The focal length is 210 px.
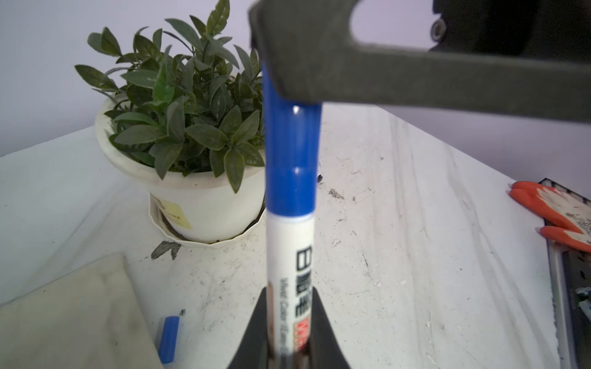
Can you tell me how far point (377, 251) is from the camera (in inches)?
11.74

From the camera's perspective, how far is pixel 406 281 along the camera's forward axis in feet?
0.91

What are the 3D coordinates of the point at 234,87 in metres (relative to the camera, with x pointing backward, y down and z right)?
(-0.176, -0.074, -0.047)

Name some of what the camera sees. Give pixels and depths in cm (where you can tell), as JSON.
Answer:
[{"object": "pen", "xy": [291, 255]}, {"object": "blue cap", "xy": [293, 152]}, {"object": "potted plant", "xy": [179, 128]}, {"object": "desk", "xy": [416, 255], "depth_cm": 30.3}]

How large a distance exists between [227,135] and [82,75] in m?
0.11

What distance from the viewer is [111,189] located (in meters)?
0.29

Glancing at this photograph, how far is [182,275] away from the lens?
23.9 centimetres

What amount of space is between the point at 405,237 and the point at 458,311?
99mm

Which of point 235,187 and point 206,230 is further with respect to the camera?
point 206,230

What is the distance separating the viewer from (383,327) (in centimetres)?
23.9

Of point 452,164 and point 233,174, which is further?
point 452,164

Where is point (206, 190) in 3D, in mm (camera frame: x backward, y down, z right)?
(-172, 7, -69)

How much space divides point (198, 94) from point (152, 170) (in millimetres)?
61

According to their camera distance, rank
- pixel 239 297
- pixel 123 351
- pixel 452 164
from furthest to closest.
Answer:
pixel 452 164
pixel 239 297
pixel 123 351

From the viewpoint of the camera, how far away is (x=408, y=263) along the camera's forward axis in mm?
294

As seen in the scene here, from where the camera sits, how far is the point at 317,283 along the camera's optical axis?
0.26 m

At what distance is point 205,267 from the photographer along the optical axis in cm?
24.8

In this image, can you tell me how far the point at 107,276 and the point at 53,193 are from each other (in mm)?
154
